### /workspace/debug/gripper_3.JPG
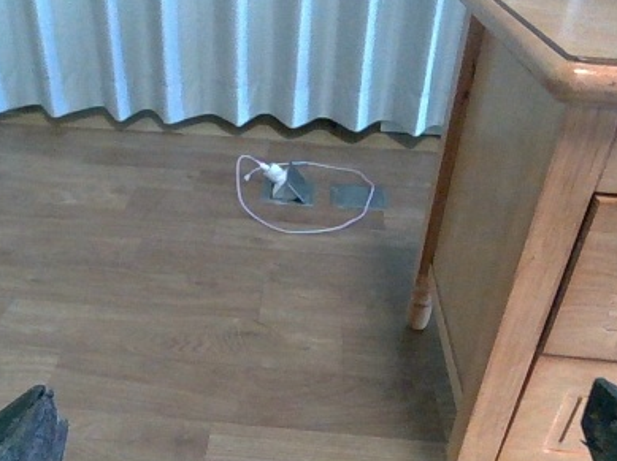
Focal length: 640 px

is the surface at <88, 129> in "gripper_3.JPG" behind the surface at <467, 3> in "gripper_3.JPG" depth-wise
Yes

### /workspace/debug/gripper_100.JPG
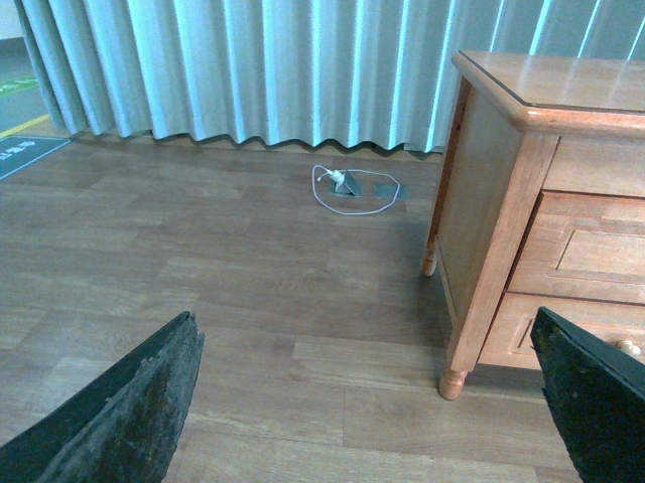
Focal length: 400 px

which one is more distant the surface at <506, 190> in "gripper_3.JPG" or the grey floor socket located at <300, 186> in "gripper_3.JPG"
The grey floor socket located at <300, 186> in "gripper_3.JPG"

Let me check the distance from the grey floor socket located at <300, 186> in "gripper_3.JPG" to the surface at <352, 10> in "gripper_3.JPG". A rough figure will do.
49 cm

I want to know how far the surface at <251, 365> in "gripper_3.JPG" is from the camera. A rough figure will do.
93 cm

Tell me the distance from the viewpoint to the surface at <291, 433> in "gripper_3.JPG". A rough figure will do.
81 cm

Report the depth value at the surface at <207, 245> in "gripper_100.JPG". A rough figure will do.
111 cm

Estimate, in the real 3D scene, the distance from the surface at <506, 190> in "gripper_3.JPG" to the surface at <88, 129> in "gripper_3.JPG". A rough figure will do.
142 cm

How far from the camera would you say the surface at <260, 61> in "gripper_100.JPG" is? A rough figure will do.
157 cm

